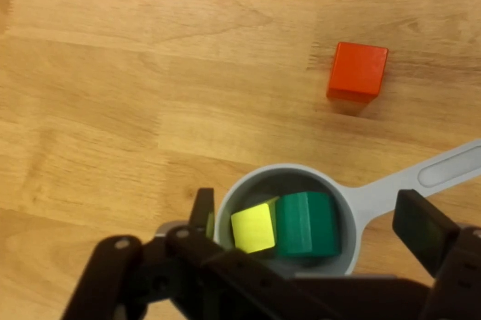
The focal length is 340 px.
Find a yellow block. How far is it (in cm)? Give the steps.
Position in the image: (254, 220)
Edge pixels: (254, 206), (262, 250)
Span in the image = √((262 − 254)² + (250 − 206)²) = 45 px
Physical span ≈ 2.9 cm
Depth = focal length × physical span ÷ span in the image = 340 × 2.9 ÷ 45 = 21.9 cm
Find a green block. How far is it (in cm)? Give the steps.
Position in the image: (307, 233)
Edge pixels: (307, 192), (308, 256)
Span in the image = √((308 − 307)² + (256 − 192)²) = 64 px
Physical span ≈ 3.9 cm
Depth = focal length × physical span ÷ span in the image = 340 × 3.9 ÷ 64 = 20.7 cm
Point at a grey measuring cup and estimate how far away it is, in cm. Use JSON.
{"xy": [364, 202], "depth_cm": 19.3}
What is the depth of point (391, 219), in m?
0.247
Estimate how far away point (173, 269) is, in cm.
11.3
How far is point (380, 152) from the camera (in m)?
0.248
